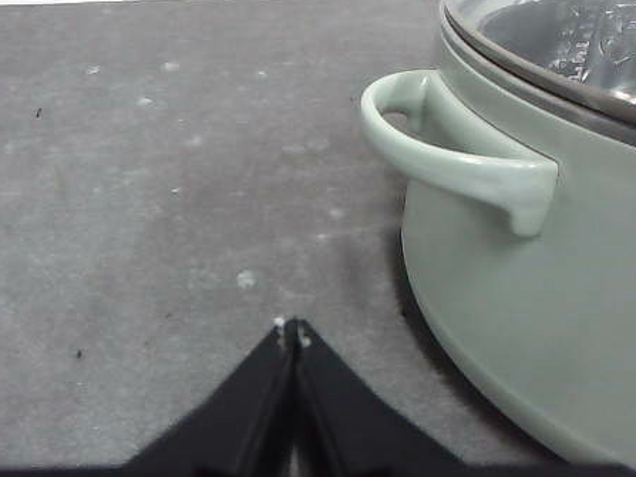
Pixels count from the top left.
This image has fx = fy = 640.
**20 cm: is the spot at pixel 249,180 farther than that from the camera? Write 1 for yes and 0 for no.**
1

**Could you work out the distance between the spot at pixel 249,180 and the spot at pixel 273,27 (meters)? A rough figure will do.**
Around 0.28 m, point to point.

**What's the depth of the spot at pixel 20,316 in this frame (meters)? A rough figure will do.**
Roughly 0.30 m from the viewpoint.

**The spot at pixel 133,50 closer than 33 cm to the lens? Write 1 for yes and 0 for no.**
0

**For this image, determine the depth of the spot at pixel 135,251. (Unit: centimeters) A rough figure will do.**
Roughly 35 cm.

